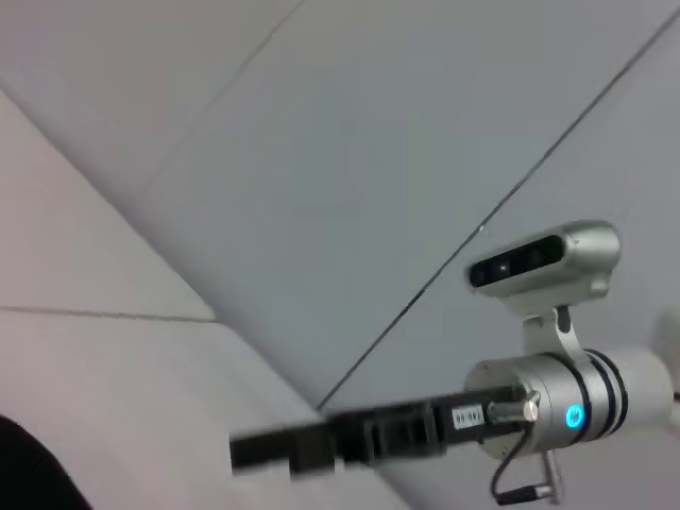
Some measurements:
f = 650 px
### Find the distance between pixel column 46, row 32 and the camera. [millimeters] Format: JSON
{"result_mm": 950}

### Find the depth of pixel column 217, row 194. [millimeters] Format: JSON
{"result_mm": 874}

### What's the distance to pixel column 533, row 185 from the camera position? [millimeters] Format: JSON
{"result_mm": 783}

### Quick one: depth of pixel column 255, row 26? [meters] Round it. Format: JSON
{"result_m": 0.88}

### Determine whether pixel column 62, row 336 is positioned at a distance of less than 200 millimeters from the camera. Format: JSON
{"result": false}

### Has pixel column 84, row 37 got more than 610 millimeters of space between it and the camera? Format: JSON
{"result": true}

